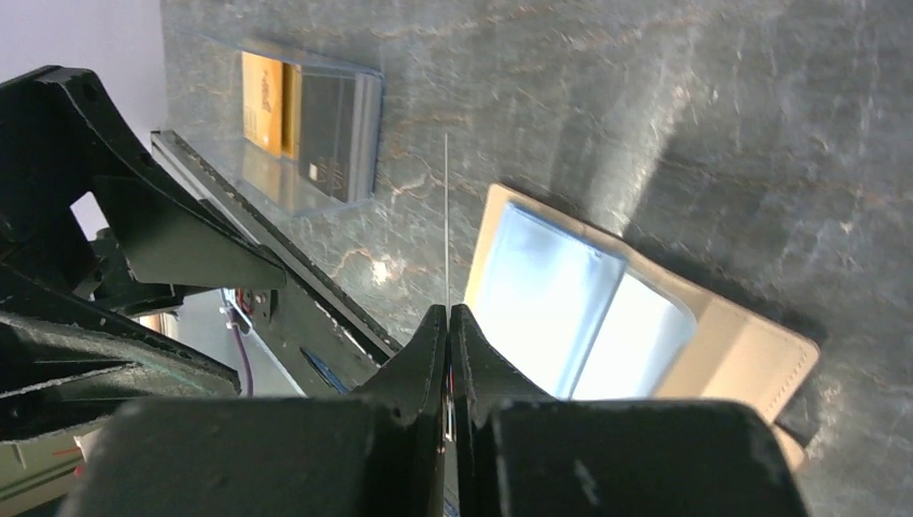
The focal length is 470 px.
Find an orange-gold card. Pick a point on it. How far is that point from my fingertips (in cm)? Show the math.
Where the fingertips would meet: at (450, 313), depth ~ 14.9 cm
Orange-gold card: at (261, 69), depth ~ 38.4 cm
Ahead = object depth - fingertip depth = 38.4 - 14.9 = 23.5 cm
Right of the fingertips ~ -15.9 cm
Down from the fingertips ~ -17.6 cm
Straight-line distance = sqrt(ahead**2 + right**2 + down**2) = sqrt(23.5**2 + (-15.9)**2 + (-17.6)**2) = 33.4 cm
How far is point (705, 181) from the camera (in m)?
0.181
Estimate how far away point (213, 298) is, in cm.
64.0
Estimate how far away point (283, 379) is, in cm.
51.4
